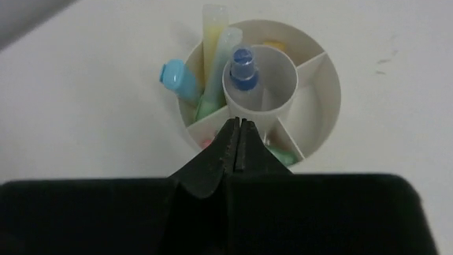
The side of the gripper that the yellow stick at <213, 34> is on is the left.
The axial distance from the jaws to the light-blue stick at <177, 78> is 0.073 m.
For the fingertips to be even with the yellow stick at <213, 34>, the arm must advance 0.136 m.
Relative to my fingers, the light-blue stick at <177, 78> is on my left.
